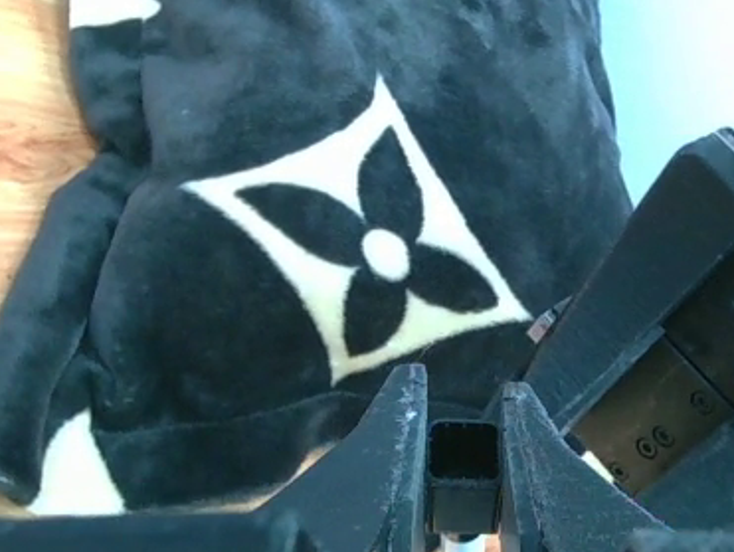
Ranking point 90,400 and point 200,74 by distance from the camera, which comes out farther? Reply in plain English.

As for point 90,400 and point 200,74, the farther away is point 200,74.

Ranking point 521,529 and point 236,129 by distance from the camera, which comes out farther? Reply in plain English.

As for point 521,529 and point 236,129, the farther away is point 236,129.

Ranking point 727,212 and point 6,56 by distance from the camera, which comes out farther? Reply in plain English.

As for point 727,212 and point 6,56, the farther away is point 6,56.

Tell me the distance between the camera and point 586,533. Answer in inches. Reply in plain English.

The depth at point 586,533 is 2.9 inches.

